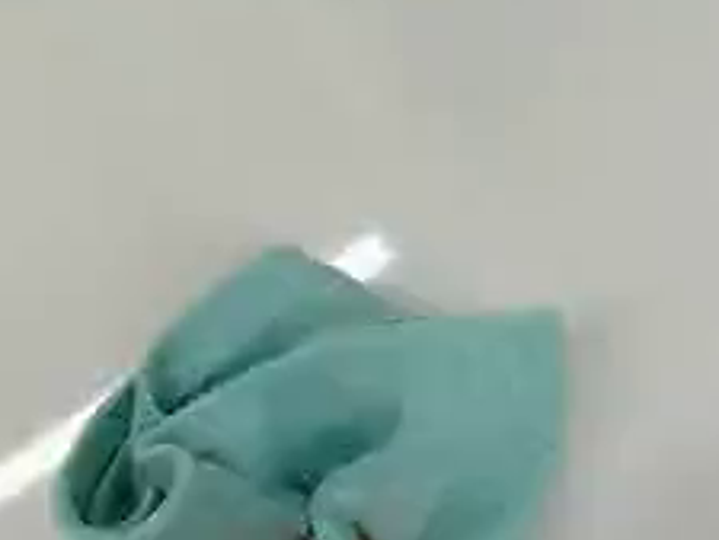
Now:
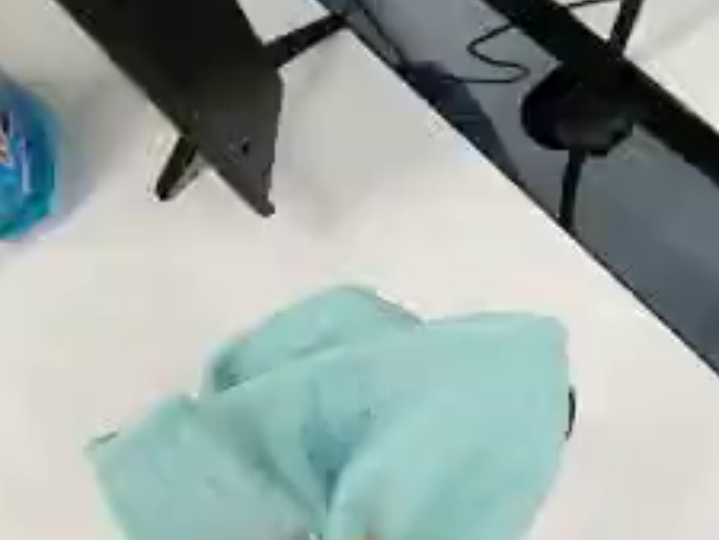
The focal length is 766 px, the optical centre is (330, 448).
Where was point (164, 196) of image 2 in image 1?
out of view
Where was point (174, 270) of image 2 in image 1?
out of view
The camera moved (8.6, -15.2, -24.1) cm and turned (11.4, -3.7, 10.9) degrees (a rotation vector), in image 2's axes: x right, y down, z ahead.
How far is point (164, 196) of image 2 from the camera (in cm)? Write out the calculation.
Match in image 1: out of view, so can't triangulate
Estimated depth ≈ 49.1 cm
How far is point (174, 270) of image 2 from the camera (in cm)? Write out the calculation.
Match in image 1: out of view, so can't triangulate
Estimated depth ≈ 49.0 cm
